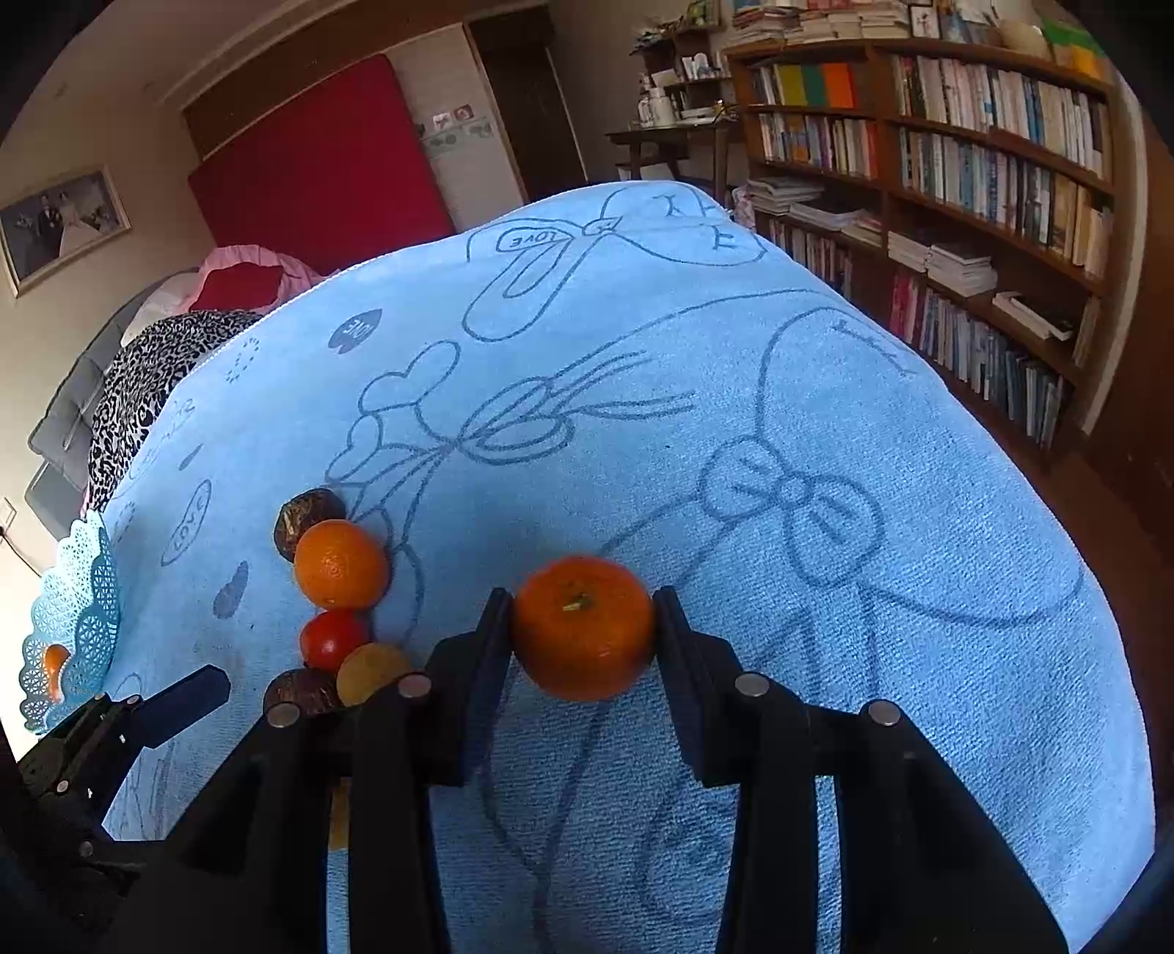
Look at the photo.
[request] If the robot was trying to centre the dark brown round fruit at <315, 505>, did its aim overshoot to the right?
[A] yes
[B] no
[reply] A
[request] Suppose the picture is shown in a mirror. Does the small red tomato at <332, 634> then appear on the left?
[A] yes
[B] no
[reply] B
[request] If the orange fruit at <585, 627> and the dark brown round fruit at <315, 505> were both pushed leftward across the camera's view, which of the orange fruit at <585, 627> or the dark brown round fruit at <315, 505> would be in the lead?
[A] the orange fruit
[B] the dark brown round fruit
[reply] B
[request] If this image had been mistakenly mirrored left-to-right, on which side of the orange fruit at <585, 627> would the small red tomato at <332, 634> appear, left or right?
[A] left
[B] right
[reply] B
